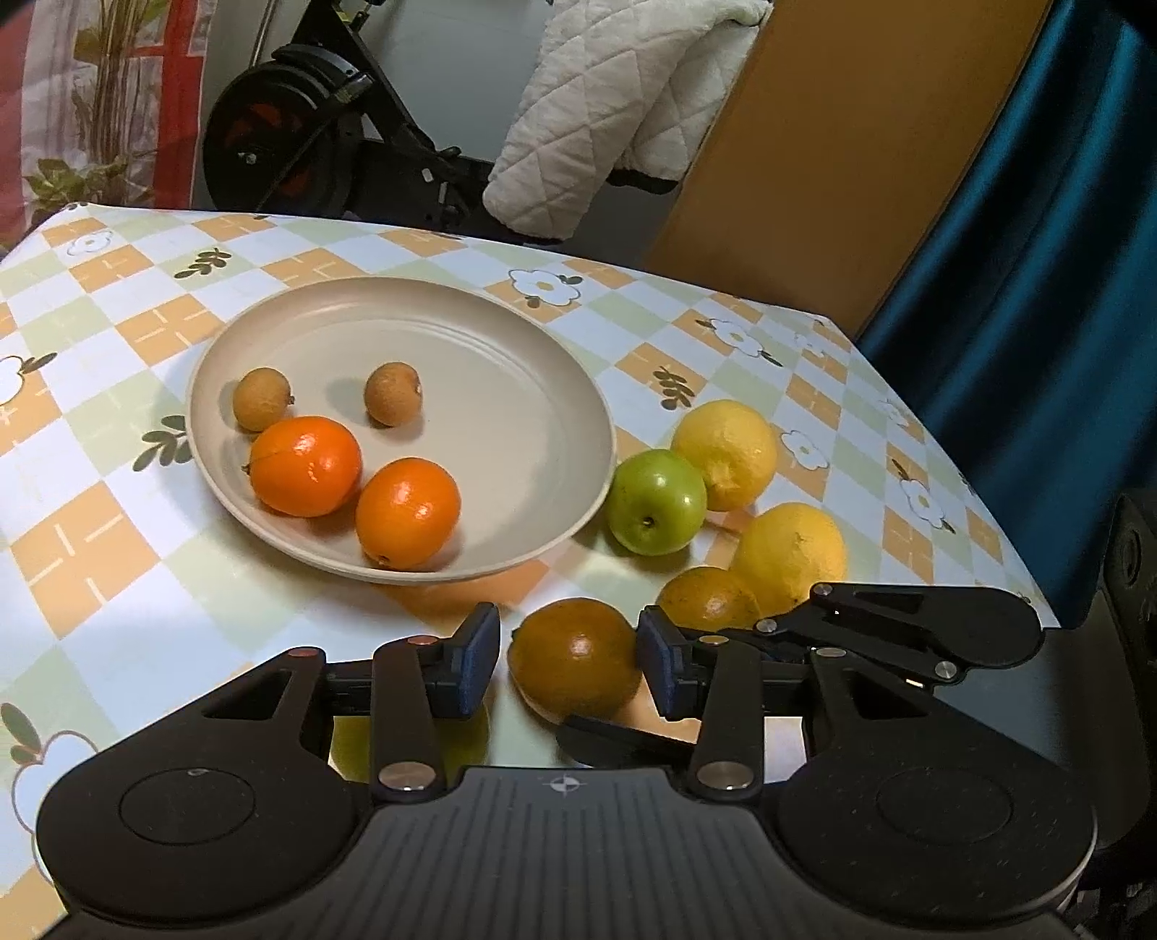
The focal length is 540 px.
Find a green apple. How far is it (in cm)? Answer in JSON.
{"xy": [655, 501], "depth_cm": 22.2}
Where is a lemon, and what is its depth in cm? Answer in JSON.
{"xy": [725, 454], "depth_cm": 24.6}
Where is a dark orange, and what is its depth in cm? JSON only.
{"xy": [575, 659], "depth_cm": 16.2}
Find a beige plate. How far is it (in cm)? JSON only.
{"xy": [536, 406], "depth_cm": 28.2}
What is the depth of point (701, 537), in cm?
26.9
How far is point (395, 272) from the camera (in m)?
0.344
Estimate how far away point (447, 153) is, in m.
0.746
